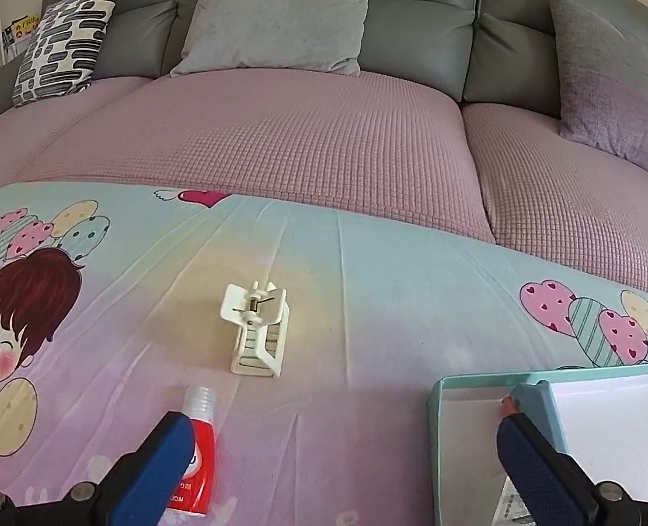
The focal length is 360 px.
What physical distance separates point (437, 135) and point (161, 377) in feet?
1.562

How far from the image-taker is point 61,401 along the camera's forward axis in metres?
0.183

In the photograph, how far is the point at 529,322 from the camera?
23.9 cm

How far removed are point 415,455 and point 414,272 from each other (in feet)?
0.461

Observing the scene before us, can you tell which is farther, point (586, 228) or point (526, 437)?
point (586, 228)

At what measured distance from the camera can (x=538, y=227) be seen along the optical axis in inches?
14.45

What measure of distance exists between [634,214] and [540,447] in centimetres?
51.4

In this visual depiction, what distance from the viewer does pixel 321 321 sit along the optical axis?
23.7cm

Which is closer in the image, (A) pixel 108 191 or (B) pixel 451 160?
(A) pixel 108 191

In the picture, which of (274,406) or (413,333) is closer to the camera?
(274,406)

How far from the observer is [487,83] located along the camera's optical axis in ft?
2.296

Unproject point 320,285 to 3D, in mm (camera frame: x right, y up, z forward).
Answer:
(-3, -16, 259)

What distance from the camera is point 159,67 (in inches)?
33.01

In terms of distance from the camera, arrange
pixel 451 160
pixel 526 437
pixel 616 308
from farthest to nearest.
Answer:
pixel 451 160 → pixel 616 308 → pixel 526 437

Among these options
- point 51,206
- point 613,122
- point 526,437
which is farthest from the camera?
point 613,122

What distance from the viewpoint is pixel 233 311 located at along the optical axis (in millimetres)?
191

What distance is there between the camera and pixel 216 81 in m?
0.598

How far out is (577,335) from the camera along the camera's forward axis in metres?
0.229

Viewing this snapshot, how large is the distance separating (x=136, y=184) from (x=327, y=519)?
395 mm

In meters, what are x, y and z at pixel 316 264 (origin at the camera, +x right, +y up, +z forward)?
(-0.006, -0.001, 0.274)

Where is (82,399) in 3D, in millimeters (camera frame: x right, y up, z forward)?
(-163, -83, 187)

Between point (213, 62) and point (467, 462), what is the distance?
78.4 centimetres

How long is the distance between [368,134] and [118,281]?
0.348 meters
